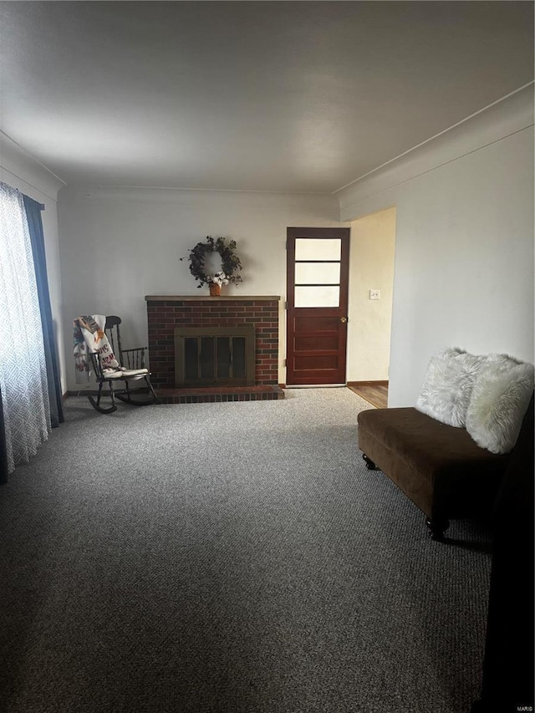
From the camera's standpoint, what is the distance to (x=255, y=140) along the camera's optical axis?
11.7 ft

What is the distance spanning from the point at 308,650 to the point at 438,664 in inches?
19.0

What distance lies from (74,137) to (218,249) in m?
2.53

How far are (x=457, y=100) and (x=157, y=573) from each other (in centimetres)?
299

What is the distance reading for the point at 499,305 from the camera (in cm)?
309

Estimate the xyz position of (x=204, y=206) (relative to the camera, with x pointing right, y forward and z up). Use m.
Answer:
(-0.77, 5.90, 1.82)

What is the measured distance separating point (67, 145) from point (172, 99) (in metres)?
1.47

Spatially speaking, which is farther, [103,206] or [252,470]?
[103,206]

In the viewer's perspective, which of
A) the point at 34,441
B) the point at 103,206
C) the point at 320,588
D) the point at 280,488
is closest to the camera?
the point at 320,588

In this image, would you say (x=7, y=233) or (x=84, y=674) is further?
(x=7, y=233)

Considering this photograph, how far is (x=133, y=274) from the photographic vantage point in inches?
232

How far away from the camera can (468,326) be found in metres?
3.43

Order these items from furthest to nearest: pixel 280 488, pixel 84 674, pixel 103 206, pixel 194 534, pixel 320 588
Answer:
pixel 103 206, pixel 280 488, pixel 194 534, pixel 320 588, pixel 84 674

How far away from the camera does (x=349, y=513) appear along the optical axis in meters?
2.98

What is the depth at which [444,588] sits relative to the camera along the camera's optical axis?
7.36ft

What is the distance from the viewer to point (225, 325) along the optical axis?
19.6ft

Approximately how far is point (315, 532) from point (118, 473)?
1619 mm

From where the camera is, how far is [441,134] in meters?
3.38

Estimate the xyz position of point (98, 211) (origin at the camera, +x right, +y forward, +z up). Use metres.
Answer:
(-2.00, 5.72, 1.71)

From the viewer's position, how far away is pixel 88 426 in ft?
15.5

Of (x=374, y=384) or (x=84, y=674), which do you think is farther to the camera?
(x=374, y=384)

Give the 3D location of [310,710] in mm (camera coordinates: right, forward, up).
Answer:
(144, 1613, -1182)

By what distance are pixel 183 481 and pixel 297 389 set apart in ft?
9.81
